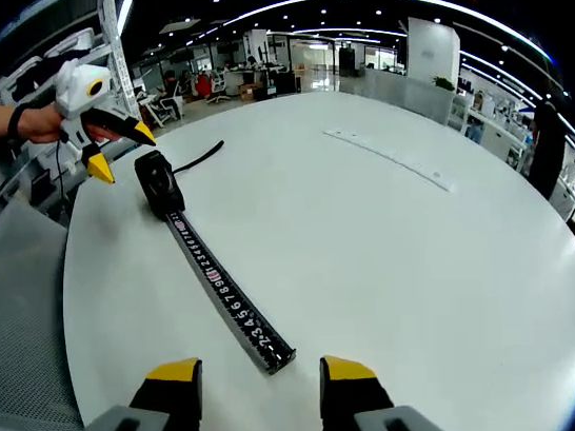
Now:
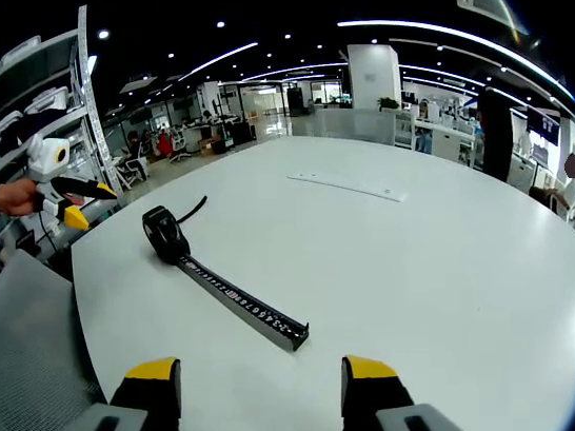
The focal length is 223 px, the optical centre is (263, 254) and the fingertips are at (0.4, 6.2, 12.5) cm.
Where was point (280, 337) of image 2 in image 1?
[256, 356]
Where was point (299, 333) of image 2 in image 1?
[282, 355]
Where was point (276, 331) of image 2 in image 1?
[253, 345]
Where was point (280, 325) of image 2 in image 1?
[261, 336]
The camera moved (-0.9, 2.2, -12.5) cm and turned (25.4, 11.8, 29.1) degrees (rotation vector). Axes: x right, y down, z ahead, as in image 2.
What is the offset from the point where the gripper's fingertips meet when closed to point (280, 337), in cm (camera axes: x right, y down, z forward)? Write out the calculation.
Match in image 1: (256, 356)
Lens distortion: small
Corrected for the turn = (256, 356) rotated by (-25.4, -11.8, -29.1) degrees = (302, 513)
Shift in y = 513 - 337 = 176 px
Pixels from centre = 513 - 254 = 259 px
Depth = (focal length * move down - pixels from centre * move ahead) / shift = (223 * 2.2 - 259 * (-12.5)) / 176 = (490.6 - (-3237.5)) / 176 = 3728.1 / 176 = 21.2 cm
Right of the camera ~ 1.7 cm
Down from the camera ~ 8.3 cm
From the fingertips = (right, down, depth) - fingertips = (1.7, 8.3, 21.2) - (0.4, 6.2, 12.5) = (1.3, 2.1, 8.7) cm
Between the fingers? no
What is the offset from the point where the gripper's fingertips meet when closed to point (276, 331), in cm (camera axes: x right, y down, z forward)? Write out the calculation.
Match in image 1: (253, 345)
Lens distortion: small
Corrected for the turn = (253, 345) rotated by (-25.4, -11.8, -29.1) degrees = (290, 498)
Shift in y = 498 - 331 = 167 px
Pixels from centre = 498 - 254 = 244 px
Depth = (focal length * move down - pixels from centre * move ahead) / shift = (223 * 2.2 - 244 * (-12.5)) / 167 = (490.6 - (-3050)) / 167 = 3540.6 / 167 = 21.2 cm
Right of the camera ~ 1.2 cm
Down from the camera ~ 7.6 cm
From the fingertips = (right, down, depth) - fingertips = (1.2, 7.6, 21.2) - (0.4, 6.2, 12.5) = (0.8, 1.4, 8.7) cm
Between the fingers? no
